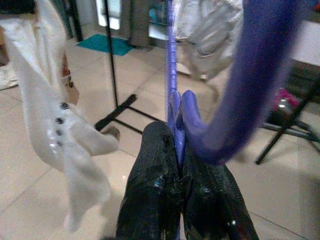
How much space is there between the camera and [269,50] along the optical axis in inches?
2.20

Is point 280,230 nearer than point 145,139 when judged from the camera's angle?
No

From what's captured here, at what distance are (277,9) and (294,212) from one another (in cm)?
99.4

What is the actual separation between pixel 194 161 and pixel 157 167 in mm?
12

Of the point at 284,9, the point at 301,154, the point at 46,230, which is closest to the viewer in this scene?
the point at 284,9

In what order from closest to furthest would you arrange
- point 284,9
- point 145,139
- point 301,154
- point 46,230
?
point 284,9, point 145,139, point 46,230, point 301,154

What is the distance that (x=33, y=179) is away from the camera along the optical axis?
2.940 ft

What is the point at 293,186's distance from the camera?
869mm

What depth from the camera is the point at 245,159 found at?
96.7 cm

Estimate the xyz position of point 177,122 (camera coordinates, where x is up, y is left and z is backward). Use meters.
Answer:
(-0.002, -0.007, -0.079)

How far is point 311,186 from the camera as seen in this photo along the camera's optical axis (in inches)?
34.20

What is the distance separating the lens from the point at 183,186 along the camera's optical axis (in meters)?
0.061

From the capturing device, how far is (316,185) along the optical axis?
874mm

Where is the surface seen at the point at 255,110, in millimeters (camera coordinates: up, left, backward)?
(2, -29, -60)

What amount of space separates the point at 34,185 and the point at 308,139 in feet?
4.467

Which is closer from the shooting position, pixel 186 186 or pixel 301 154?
pixel 186 186

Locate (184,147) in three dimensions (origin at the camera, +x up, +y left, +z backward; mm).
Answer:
(-11, -9, -73)

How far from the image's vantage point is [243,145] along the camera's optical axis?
6.1 centimetres

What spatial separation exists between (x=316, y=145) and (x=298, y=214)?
1.370 feet

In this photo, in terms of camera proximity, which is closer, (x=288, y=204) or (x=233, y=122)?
(x=233, y=122)

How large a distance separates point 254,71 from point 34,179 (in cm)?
105.5

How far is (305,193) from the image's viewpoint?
0.849 m

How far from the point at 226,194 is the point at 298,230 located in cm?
95.8
